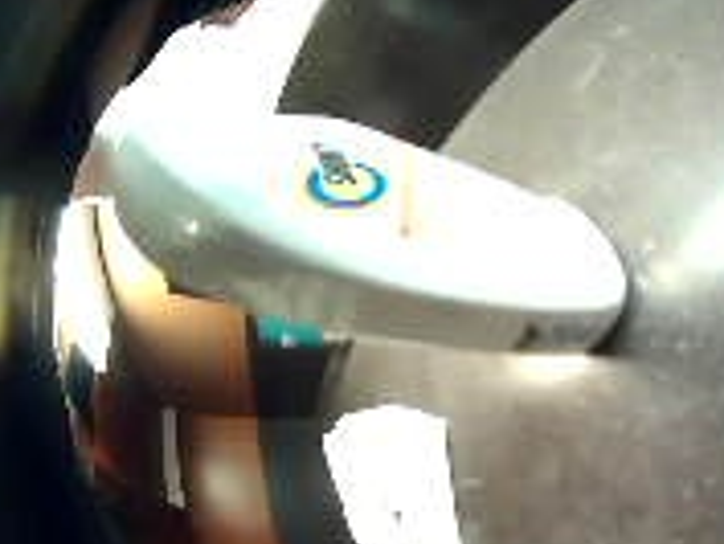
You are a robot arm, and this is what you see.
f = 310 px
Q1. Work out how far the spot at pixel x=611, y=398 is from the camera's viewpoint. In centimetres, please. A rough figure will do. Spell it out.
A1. Eleven centimetres

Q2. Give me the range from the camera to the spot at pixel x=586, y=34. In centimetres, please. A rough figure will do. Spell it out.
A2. Nineteen centimetres

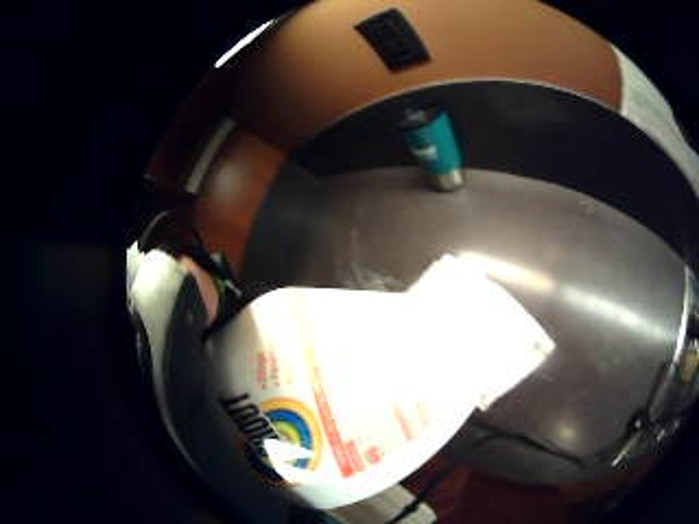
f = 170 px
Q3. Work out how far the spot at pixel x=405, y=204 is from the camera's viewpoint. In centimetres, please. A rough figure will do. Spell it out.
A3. Forty-four centimetres

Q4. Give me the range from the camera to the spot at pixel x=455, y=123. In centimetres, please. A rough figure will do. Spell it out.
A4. Twenty-six centimetres

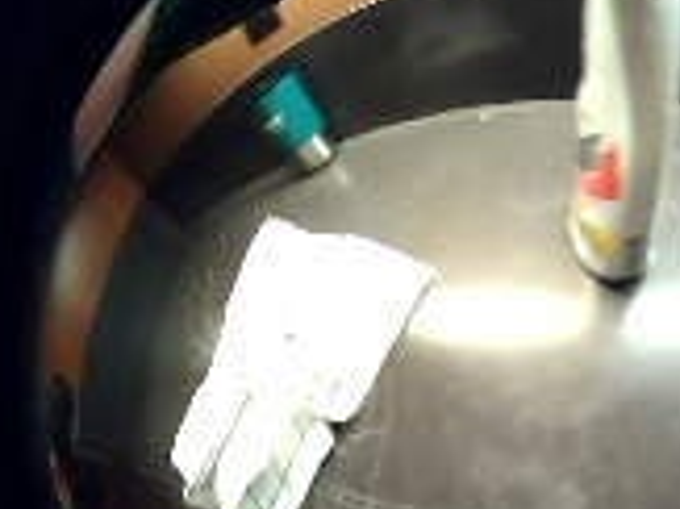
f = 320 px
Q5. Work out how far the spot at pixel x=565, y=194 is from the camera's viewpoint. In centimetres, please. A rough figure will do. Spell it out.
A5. Twenty-eight centimetres

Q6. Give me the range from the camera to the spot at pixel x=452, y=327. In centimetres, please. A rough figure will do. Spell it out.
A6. Twenty-eight centimetres

